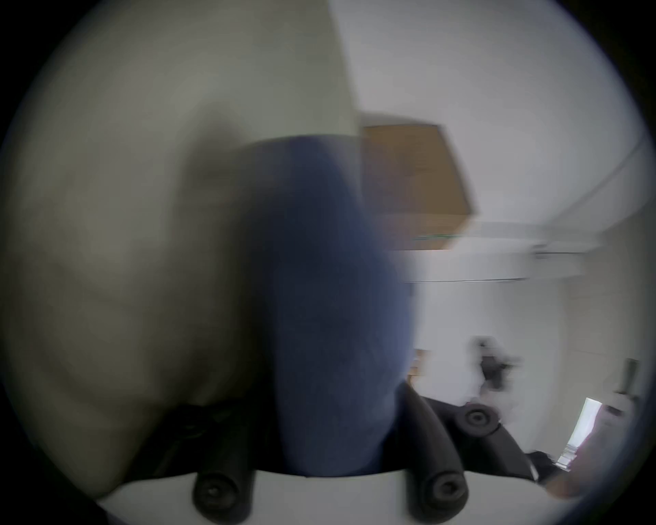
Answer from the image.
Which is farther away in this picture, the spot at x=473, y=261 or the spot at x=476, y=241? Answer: the spot at x=473, y=261
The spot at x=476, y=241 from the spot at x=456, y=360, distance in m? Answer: ~2.14 meters
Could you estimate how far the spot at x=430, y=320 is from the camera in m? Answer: ~3.11 meters
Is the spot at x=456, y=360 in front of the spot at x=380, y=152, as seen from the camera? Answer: no
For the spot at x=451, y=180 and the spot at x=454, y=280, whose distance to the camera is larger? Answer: the spot at x=454, y=280
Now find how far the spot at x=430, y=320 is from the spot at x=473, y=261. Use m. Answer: ~1.36 meters
